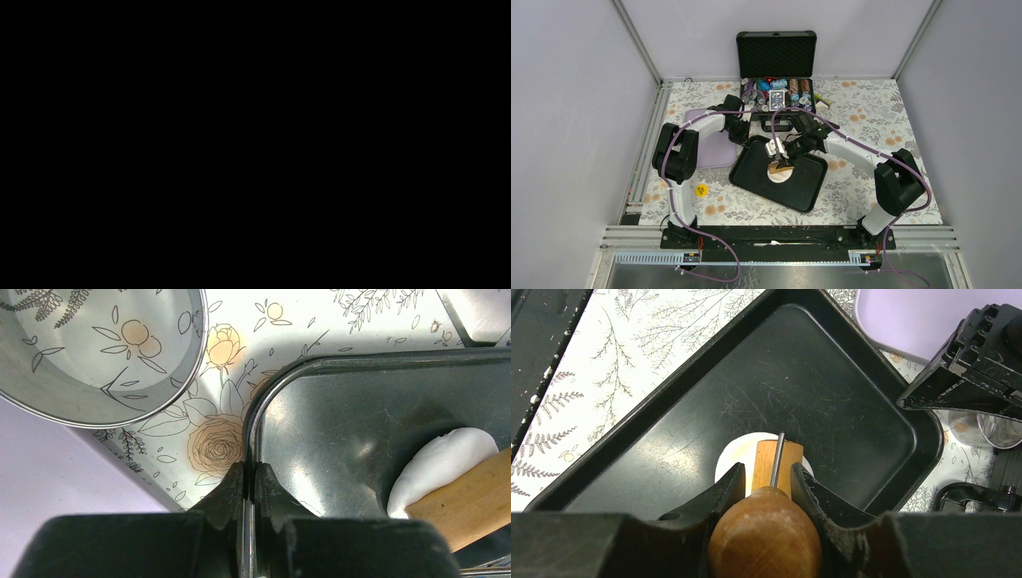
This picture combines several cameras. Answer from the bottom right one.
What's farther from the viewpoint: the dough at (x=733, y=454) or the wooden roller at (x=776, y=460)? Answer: The dough
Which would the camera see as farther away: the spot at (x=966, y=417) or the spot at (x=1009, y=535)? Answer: The spot at (x=966, y=417)
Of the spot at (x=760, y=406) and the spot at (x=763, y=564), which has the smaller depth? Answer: The spot at (x=763, y=564)
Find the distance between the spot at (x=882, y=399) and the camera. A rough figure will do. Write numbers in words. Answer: Twenty-eight centimetres
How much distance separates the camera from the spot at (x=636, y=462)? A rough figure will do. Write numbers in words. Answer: Twenty-four centimetres
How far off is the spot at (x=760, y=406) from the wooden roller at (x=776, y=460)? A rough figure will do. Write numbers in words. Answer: Seven centimetres
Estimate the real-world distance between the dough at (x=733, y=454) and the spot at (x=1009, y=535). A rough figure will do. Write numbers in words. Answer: Twenty-two centimetres
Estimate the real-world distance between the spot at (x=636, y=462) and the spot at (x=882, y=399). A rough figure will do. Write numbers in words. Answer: Twenty-six centimetres
